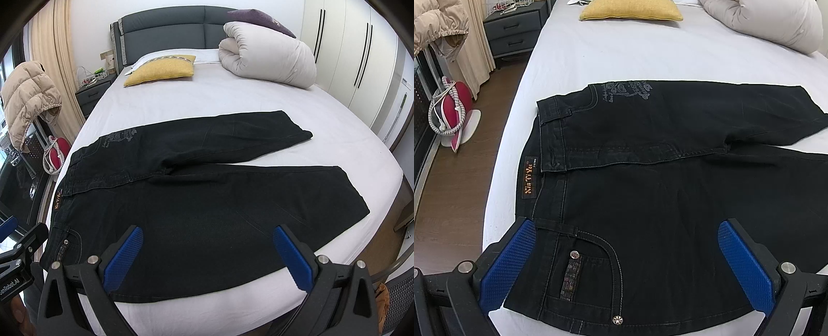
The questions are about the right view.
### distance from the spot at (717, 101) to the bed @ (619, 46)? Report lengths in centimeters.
36.5 cm or so.

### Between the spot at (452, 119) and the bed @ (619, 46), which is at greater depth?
That would be the spot at (452, 119).

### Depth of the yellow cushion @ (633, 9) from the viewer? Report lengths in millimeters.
Somewhere near 788 mm.

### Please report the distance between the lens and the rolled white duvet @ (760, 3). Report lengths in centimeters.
68.6 cm or so.

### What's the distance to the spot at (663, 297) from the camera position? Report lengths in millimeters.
Approximately 213 mm.

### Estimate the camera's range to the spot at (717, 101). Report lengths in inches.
It's roughly 17.3 in from the lens.

